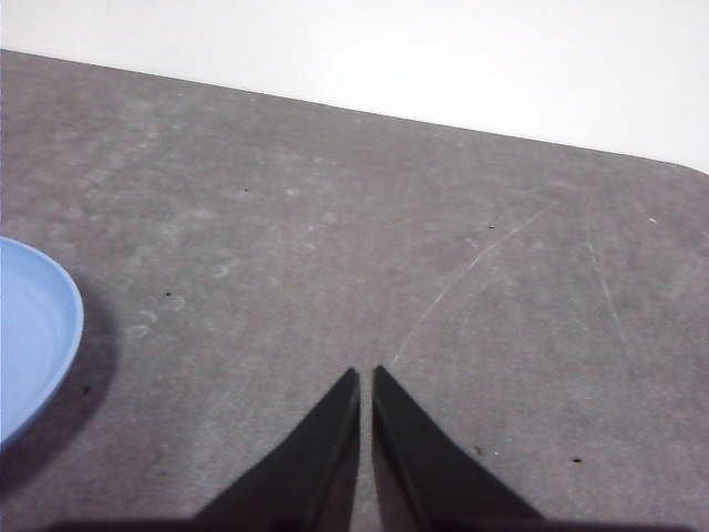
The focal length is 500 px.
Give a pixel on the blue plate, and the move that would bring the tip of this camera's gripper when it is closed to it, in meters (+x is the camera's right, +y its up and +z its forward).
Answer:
(33, 338), offset (-0.171, -0.009, 0.136)

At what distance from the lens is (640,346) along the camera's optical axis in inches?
13.88

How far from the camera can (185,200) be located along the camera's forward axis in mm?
413

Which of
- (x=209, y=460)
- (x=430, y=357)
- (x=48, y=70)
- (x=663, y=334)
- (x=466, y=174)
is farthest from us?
(x=48, y=70)

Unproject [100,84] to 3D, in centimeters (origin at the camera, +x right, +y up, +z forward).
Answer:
(-31.8, 21.7, 60.6)

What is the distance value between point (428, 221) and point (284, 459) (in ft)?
1.280

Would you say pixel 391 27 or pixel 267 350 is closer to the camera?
pixel 267 350

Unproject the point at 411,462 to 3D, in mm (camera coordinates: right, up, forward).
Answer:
(8, -31, 79)

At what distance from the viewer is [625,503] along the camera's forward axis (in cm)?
24.4

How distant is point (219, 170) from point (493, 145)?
374 mm

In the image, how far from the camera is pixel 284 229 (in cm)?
40.1

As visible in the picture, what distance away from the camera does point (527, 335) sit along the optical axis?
34.2 cm

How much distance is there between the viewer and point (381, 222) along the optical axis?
0.440 metres

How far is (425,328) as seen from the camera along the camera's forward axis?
0.329 metres

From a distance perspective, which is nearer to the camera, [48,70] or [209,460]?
[209,460]

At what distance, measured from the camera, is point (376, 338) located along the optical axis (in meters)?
0.312

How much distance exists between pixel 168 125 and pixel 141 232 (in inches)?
8.58

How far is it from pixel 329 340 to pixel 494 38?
1.637 ft
